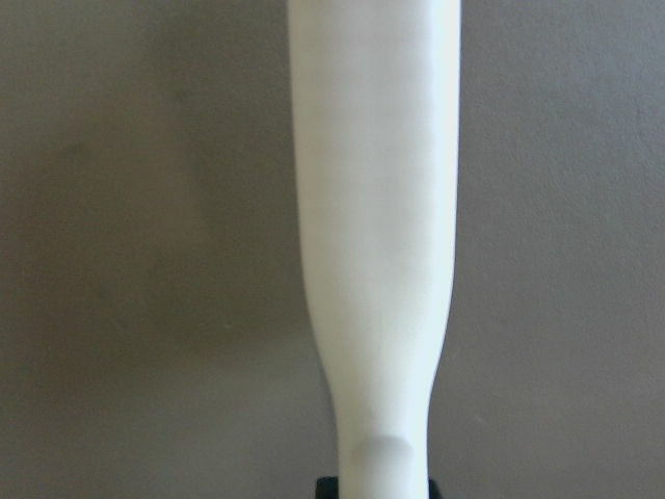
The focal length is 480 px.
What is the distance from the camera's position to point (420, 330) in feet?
0.36

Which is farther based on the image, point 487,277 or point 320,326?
point 487,277

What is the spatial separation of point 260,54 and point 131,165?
6.6cm

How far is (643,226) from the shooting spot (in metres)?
0.18

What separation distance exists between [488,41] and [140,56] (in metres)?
0.13

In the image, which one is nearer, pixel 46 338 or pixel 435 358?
pixel 435 358

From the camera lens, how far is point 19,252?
196 mm

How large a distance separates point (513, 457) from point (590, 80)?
15.4 centimetres

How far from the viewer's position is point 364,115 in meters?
0.10

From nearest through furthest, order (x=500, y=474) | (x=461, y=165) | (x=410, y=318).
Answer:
(x=410, y=318)
(x=461, y=165)
(x=500, y=474)

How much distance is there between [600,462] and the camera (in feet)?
0.66

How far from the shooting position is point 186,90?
0.18 meters

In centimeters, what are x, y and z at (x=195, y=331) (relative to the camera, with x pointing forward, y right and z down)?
(19.9, -5.7, 3.4)

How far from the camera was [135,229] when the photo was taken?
0.633ft

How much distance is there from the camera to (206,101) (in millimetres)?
183

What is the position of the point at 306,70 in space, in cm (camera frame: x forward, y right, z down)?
(10.9, -0.6, -4.0)

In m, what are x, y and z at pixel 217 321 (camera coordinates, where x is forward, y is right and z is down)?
(0.198, -0.048, 0.030)

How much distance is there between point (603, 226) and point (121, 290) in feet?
0.64

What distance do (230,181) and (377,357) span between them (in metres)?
0.11

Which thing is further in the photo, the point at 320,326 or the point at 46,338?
the point at 46,338

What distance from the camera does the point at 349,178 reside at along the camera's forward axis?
0.10 meters

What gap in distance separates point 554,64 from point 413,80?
0.10 meters

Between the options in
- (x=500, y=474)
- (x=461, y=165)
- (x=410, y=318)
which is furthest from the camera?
(x=500, y=474)
